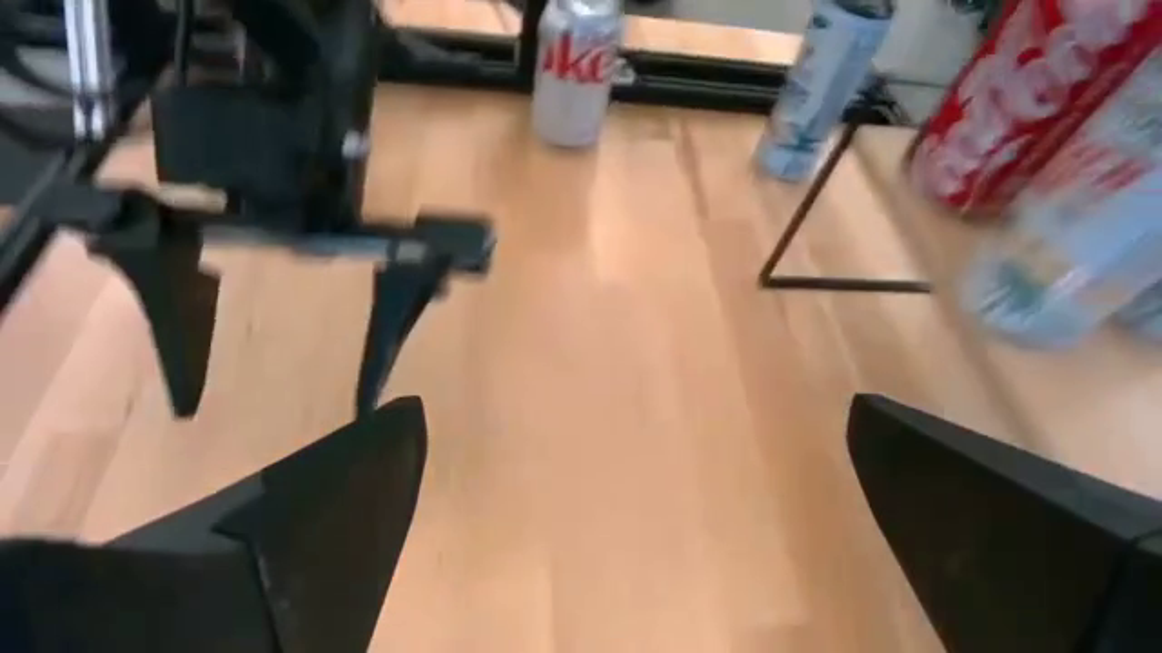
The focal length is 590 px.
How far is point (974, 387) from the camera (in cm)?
43.2
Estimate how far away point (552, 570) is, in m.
0.312
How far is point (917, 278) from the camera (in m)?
0.498
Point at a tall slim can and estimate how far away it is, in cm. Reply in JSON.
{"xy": [812, 82], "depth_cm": 48.1}
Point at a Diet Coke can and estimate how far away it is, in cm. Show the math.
Position in the image: (574, 73)
Edges: (536, 69), (612, 76)
Size in pixels = sqrt((612 - 536)^2 + (76 - 69)^2) = 76 px
Physical size ≈ 6.2 cm
Depth = focal length * physical size / size in pixels = 590 * 6.2 / 76 = 48.1 cm
